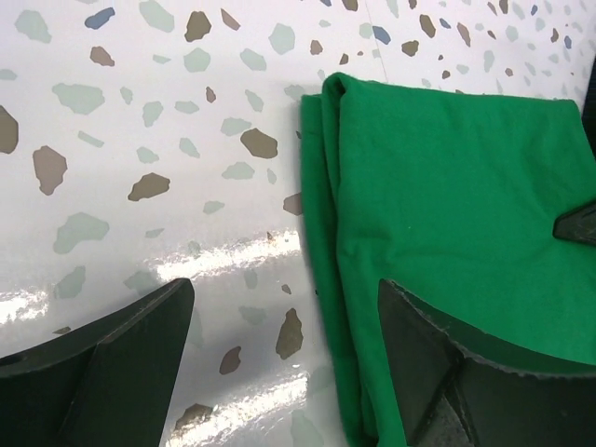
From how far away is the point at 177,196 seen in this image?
0.173 m

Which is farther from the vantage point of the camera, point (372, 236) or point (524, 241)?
point (524, 241)

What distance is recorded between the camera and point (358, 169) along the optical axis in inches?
7.64

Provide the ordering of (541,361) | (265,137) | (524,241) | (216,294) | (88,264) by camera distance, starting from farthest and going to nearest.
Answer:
(524,241), (265,137), (216,294), (88,264), (541,361)

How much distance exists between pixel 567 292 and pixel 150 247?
0.878 feet

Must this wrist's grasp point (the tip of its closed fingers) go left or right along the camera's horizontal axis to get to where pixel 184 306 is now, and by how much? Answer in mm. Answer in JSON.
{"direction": "left", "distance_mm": 37}

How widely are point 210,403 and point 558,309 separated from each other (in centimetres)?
23.0

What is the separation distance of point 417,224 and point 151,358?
0.509ft

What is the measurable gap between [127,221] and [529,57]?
0.362 metres

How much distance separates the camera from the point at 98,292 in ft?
0.501

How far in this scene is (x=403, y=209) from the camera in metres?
0.205

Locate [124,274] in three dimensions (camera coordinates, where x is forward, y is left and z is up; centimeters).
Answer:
(15.8, 7.9, -2.1)

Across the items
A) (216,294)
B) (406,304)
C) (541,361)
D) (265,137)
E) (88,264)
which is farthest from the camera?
(265,137)

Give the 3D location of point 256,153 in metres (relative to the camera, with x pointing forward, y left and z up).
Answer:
(0.195, 0.025, 0.039)

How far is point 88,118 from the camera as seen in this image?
0.162 m

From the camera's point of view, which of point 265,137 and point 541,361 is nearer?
point 541,361

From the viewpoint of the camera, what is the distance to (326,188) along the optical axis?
20.2 cm

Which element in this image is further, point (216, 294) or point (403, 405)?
point (216, 294)

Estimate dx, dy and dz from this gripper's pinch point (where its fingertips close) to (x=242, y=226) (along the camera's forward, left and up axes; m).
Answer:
(0.037, 0.023, 0.024)

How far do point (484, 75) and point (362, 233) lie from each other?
0.201m

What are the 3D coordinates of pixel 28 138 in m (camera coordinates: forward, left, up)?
(0.151, 0.116, 0.037)

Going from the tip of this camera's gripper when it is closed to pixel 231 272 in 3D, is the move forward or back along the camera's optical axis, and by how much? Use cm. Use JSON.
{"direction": "forward", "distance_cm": 3.0}

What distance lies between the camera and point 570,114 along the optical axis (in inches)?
11.49

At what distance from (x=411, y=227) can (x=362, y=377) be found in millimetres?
84

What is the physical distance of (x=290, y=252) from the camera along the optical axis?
0.194 metres

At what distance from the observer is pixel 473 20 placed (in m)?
0.299

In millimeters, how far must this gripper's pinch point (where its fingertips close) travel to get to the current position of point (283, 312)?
43
